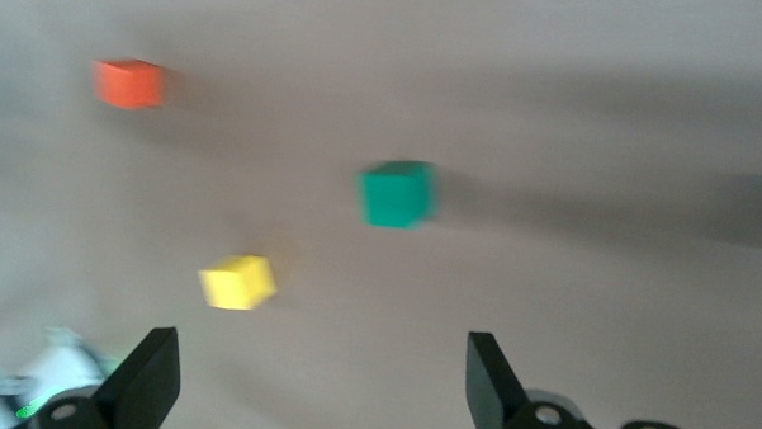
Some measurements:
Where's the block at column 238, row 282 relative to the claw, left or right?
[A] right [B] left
B
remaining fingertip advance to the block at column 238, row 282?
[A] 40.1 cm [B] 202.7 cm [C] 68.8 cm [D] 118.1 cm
A
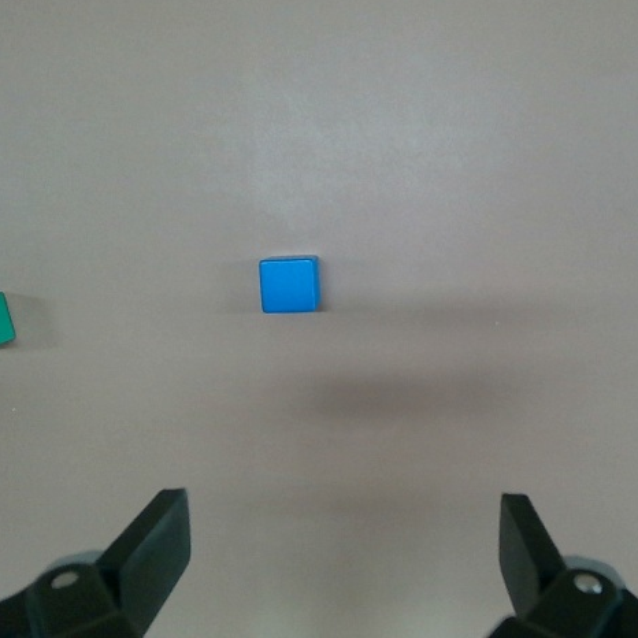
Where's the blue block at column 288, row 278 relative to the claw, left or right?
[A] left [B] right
A
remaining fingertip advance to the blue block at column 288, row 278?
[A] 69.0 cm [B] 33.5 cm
B
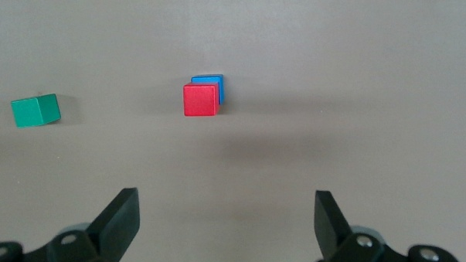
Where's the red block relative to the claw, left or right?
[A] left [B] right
A
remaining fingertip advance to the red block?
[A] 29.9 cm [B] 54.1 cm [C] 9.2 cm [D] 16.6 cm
A
